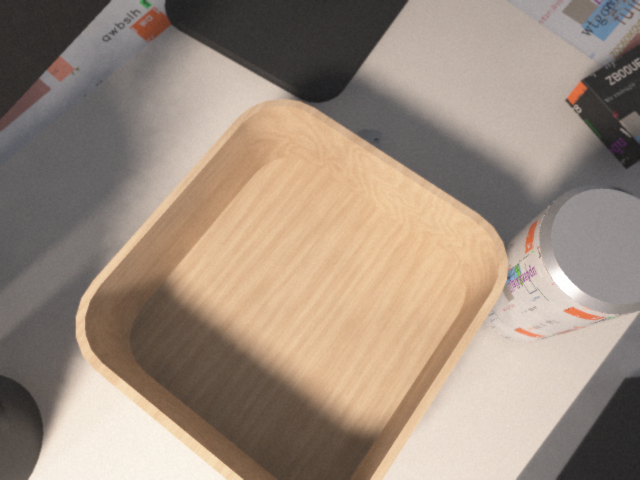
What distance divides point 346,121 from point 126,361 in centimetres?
23.4

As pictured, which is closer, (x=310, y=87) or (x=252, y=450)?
(x=252, y=450)

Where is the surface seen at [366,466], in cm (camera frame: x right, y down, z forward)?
(2.7, 13.0, 30.3)

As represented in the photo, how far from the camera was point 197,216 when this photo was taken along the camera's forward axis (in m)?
0.351

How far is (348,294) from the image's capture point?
0.367 m

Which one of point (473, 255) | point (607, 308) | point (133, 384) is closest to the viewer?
point (607, 308)

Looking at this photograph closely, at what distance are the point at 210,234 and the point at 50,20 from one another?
0.175 m

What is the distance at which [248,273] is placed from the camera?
0.371 metres

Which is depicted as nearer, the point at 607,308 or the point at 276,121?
the point at 607,308

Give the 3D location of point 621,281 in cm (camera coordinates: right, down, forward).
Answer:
(14.2, 1.9, 24.8)

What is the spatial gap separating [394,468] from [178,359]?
0.157 meters

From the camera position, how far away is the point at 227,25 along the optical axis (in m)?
0.426

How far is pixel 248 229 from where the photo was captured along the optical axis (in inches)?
14.99

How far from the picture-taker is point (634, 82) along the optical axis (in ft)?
1.274

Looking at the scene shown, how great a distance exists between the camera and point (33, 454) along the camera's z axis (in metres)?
0.330

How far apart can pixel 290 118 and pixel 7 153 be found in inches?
9.00

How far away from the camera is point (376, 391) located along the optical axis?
347 millimetres

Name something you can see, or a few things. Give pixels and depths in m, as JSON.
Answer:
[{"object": "can", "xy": [572, 266], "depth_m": 0.250}]
